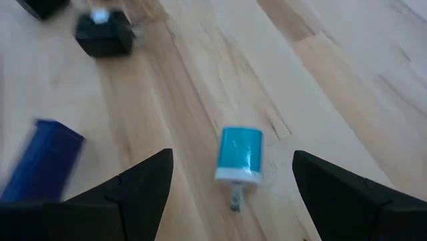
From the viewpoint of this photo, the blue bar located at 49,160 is 14 centimeters away.
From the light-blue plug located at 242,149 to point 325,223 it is 6 centimeters.
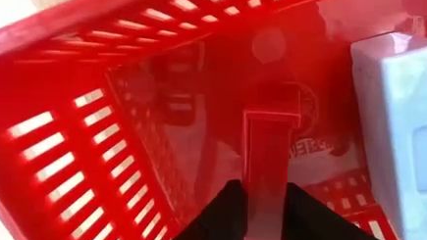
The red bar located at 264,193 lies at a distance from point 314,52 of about 5 centimeters.
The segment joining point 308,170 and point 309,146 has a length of 1 centimeter.
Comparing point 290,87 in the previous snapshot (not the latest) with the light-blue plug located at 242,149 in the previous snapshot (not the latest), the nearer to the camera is the light-blue plug located at 242,149 in the previous snapshot (not the latest).
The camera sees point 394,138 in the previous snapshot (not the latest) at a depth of 16 centimeters.
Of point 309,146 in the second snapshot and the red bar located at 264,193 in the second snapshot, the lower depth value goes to the red bar located at 264,193 in the second snapshot.
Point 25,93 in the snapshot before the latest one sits 20 centimeters from the camera.
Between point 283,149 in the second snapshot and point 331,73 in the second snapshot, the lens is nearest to point 283,149 in the second snapshot.
